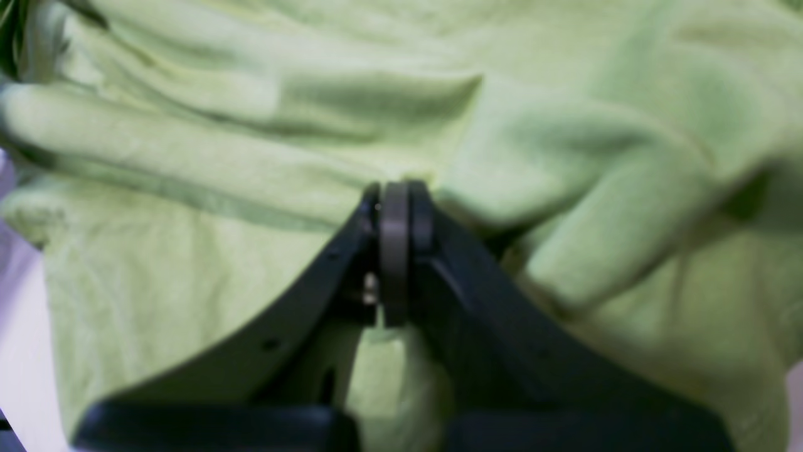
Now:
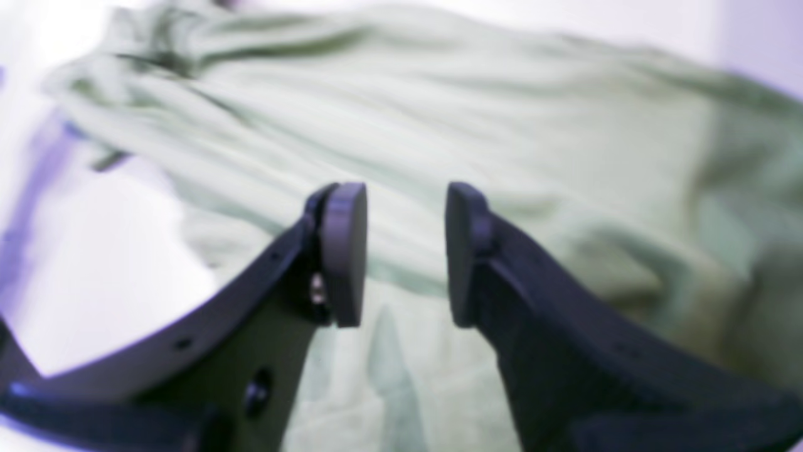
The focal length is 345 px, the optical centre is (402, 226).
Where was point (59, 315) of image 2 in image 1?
out of view
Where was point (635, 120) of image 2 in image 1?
out of view
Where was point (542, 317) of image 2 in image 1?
on the gripper
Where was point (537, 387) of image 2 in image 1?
on the gripper
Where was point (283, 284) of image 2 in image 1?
on the gripper
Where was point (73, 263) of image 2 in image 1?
out of view
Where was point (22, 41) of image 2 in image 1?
out of view
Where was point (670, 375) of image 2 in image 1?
on the gripper
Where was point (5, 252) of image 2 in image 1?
out of view
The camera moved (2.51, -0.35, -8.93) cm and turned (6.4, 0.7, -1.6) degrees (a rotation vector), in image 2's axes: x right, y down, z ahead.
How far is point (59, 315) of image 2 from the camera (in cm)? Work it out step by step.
In image 1: out of view, so can't triangulate
Depth ≈ 27.0 cm
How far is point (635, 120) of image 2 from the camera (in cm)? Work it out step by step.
In image 1: out of view, so can't triangulate
Depth ≈ 18.0 cm
